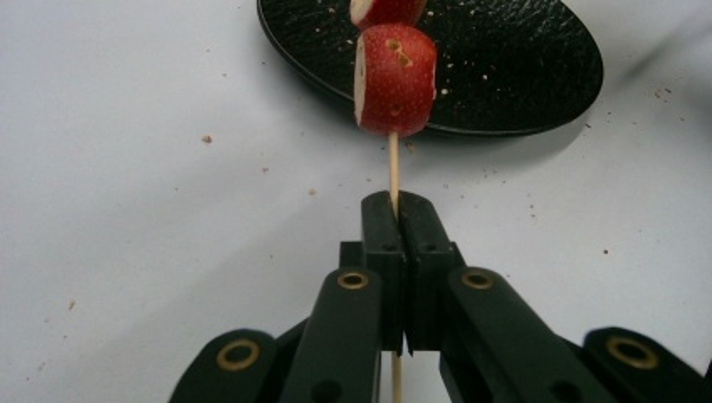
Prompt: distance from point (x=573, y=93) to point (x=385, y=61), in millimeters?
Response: 163 millimeters

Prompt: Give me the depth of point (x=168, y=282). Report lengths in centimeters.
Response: 12.9 centimeters

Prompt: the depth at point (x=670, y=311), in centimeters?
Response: 15.0 centimeters

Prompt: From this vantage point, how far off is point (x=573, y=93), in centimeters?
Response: 19.6 centimeters

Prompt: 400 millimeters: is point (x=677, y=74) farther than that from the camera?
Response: no

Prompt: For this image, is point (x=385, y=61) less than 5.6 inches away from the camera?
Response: yes

